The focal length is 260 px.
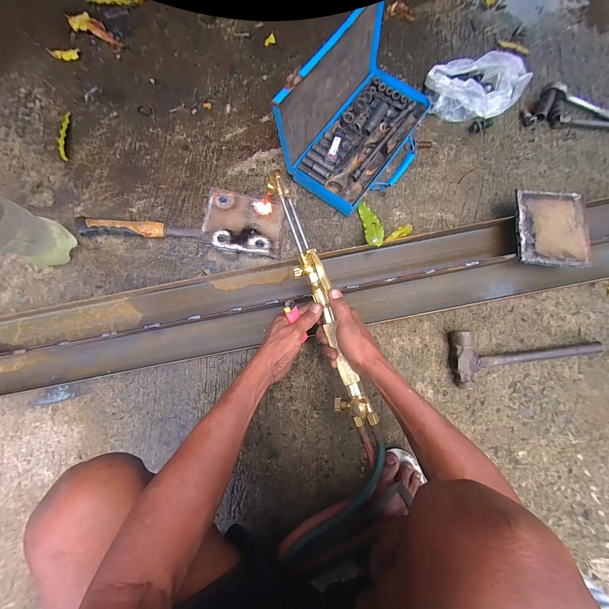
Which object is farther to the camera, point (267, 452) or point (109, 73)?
point (109, 73)

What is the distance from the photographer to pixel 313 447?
19.79 inches

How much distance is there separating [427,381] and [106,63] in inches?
39.05

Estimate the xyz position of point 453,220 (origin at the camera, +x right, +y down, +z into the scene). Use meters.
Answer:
(0.306, -0.172, 0.534)

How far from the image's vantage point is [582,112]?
0.545 m

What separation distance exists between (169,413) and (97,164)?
0.555m

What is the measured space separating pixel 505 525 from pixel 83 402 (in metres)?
0.679

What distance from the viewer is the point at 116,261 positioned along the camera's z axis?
1.766ft

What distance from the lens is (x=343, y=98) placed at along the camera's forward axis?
531 millimetres

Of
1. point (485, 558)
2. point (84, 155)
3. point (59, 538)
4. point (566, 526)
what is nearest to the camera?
point (485, 558)

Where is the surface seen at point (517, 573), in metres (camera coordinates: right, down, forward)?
(0.115, 0.145, 0.141)

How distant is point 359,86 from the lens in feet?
1.795

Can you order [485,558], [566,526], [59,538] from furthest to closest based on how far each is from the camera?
[566,526], [59,538], [485,558]

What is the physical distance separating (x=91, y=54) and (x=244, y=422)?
88.1cm

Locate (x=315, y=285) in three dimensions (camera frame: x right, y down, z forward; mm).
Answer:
(18, -31, 430)

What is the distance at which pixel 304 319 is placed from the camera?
39.7 centimetres

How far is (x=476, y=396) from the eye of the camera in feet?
1.577

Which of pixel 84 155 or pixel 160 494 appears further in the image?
pixel 84 155

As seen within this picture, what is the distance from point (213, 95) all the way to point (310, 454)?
0.802 metres

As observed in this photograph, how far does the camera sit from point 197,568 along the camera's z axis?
0.983ft

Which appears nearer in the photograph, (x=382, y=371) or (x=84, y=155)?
(x=382, y=371)

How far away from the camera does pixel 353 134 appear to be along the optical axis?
1.779 feet

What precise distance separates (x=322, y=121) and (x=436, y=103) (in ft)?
0.840
